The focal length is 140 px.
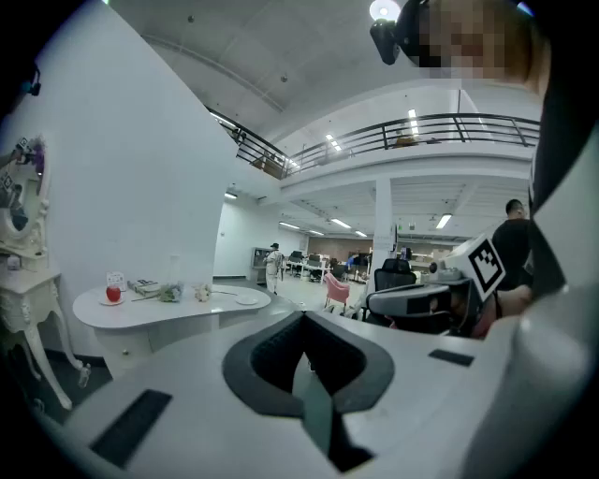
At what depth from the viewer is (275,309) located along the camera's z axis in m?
2.841

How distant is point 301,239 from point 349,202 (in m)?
2.333

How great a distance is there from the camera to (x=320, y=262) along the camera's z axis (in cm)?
533.5

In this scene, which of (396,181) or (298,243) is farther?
(298,243)

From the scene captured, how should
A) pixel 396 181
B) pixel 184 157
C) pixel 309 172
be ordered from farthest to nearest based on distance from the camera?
pixel 309 172, pixel 396 181, pixel 184 157

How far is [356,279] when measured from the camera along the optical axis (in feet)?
16.943

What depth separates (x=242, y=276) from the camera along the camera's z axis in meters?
4.154

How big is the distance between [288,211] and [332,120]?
317.7cm

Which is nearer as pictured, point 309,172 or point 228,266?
point 309,172

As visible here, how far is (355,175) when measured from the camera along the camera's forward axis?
2243 millimetres

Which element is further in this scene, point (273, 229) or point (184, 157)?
point (273, 229)

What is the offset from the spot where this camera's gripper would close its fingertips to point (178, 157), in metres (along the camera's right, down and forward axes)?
(-0.970, -0.713, 0.701)

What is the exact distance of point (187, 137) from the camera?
32.60 inches

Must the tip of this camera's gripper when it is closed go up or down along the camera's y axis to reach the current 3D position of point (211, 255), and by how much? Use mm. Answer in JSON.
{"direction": "down", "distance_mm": 79}

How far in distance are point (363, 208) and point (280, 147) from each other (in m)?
3.104

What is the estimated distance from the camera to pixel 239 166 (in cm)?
276.3

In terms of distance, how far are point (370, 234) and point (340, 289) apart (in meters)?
2.930

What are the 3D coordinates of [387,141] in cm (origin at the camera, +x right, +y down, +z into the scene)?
(167.5, -188.0, 208.4)

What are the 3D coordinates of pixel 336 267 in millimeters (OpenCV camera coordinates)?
(1444, 1047, 5361)

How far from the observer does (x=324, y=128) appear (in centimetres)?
314.8

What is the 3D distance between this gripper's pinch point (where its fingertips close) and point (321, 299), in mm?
4094

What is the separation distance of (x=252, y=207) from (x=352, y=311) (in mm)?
3992

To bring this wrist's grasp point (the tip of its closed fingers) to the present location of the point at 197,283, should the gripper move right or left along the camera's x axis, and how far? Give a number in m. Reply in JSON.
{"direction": "left", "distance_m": 0.859}

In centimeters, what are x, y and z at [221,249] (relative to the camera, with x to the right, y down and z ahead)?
(-223.5, 25.3, 371.3)

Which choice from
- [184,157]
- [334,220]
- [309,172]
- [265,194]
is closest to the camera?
[184,157]

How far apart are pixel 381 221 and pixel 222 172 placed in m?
2.066

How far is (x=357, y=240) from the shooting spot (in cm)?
540.2
